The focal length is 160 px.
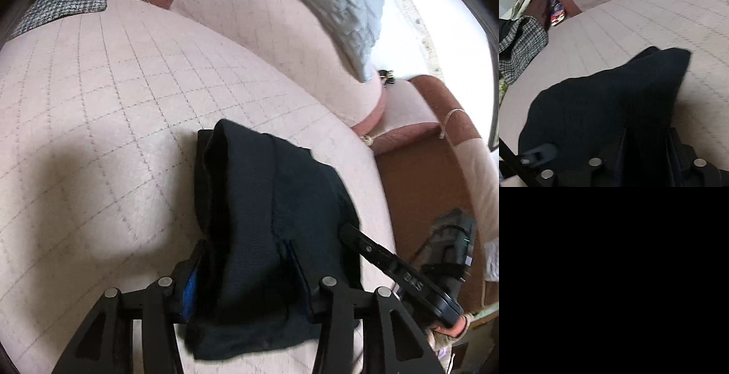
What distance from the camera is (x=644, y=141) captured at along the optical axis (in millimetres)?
115

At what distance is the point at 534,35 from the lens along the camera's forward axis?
511mm

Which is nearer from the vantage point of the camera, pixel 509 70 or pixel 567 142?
pixel 567 142

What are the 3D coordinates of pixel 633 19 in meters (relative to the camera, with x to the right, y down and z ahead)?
(0.030, -0.130, 0.263)

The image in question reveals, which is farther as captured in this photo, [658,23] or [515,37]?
[515,37]

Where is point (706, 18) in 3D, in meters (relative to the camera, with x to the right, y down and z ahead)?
(0.119, -0.101, 0.171)

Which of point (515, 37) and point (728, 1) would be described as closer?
point (728, 1)

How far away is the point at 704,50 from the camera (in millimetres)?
150

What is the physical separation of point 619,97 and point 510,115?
386mm

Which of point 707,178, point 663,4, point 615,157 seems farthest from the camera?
point 663,4

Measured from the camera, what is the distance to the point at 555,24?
1.778 feet

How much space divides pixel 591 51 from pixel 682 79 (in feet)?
0.60

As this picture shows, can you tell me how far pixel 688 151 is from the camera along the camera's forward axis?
80 millimetres

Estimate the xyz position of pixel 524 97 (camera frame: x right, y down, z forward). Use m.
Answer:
(-0.232, 0.012, 0.368)

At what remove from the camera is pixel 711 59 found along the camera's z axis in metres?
0.14

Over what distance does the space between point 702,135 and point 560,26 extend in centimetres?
55.6

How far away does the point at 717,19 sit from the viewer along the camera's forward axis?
6.30 inches

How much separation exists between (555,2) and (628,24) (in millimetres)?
456

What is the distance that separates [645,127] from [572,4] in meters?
0.53

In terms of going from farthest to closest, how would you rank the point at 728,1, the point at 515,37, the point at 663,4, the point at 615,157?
1. the point at 515,37
2. the point at 663,4
3. the point at 728,1
4. the point at 615,157

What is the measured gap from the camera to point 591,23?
361 mm

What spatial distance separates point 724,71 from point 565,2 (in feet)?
1.84

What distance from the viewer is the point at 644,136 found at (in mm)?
117
